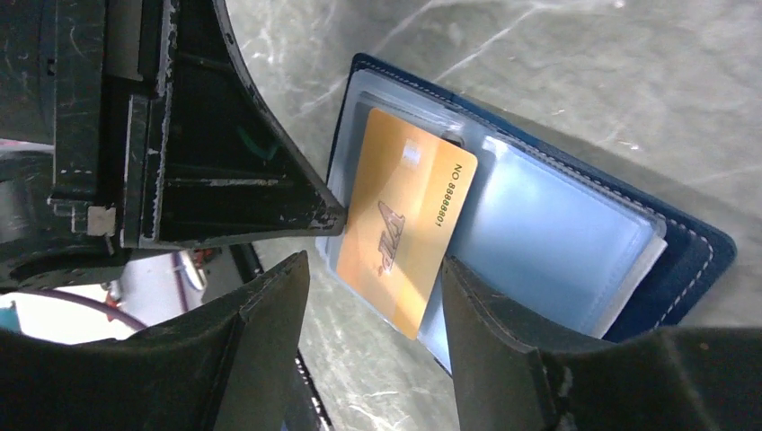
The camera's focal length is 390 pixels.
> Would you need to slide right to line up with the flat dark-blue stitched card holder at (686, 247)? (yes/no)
yes
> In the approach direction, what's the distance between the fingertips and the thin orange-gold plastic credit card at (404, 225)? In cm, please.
1.6
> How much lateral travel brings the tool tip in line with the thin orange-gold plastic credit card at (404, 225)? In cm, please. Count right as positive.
+1.2
